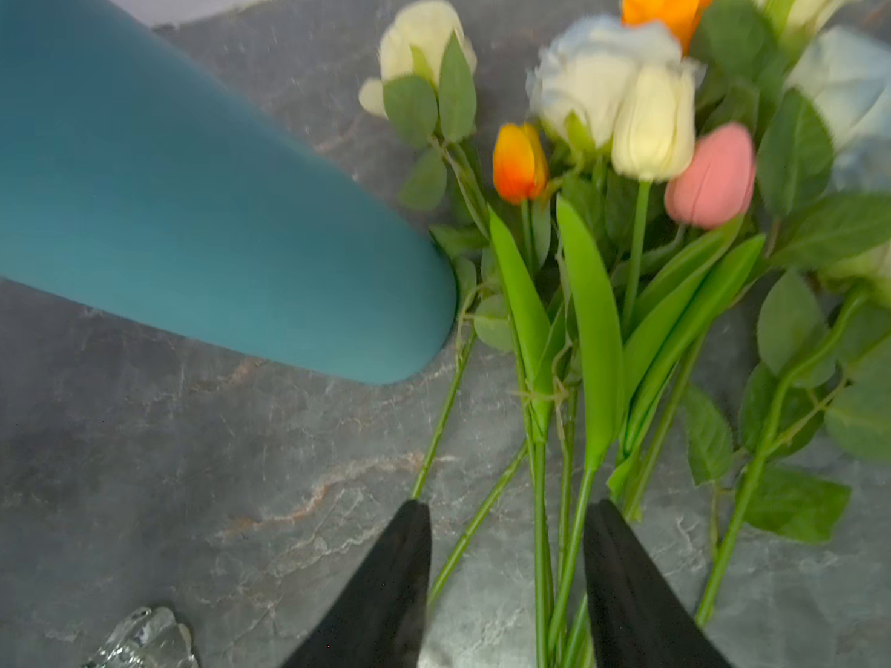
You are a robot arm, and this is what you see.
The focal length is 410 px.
the orange tulip at (x=518, y=157) from fingertips, gripper axes = 1 centimeter right, then 5 centimeters up, then 18 centimeters forward.
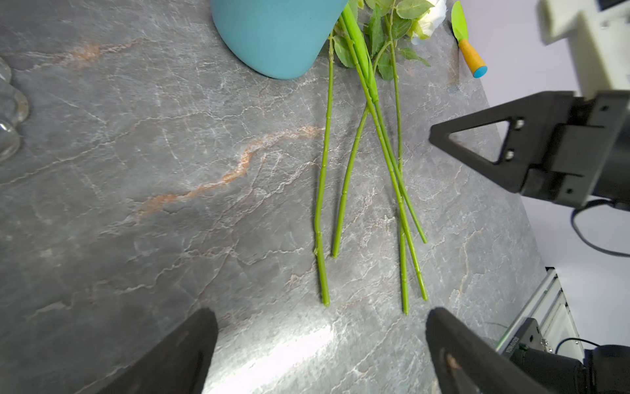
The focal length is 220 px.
the teal vase from fingertips, gripper axes = 3 centimeters left, then 11 centimeters up, then 14 centimeters forward.
